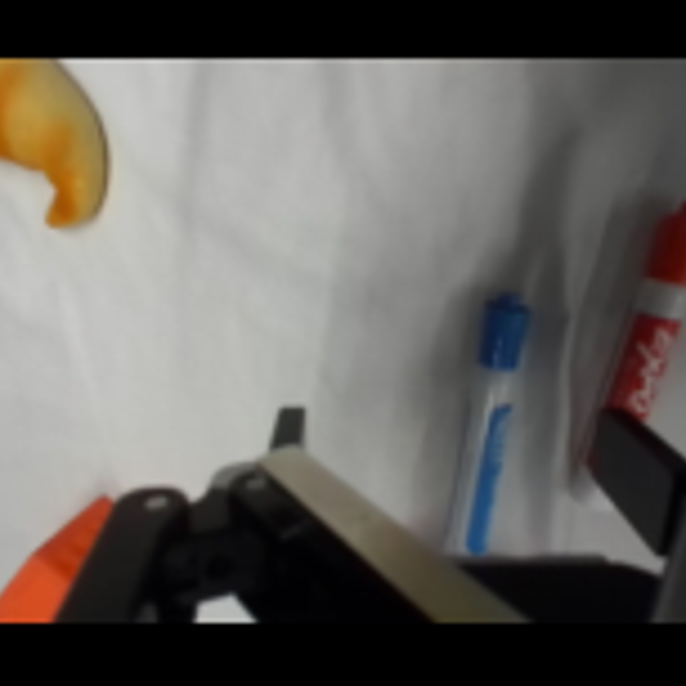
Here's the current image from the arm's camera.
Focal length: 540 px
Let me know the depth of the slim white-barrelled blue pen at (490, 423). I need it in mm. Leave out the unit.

224

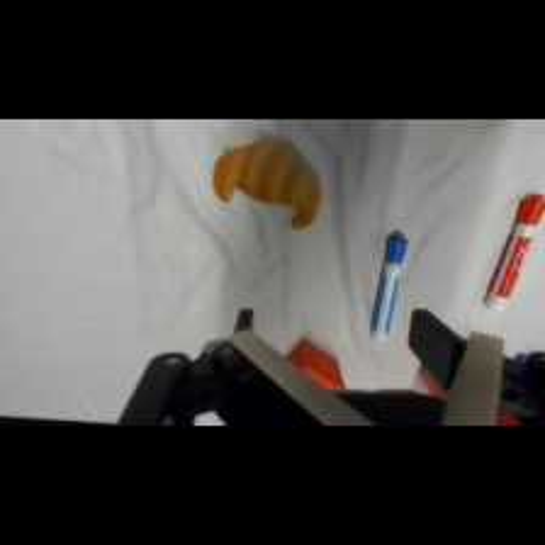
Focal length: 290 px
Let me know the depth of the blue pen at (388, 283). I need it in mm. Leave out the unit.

327

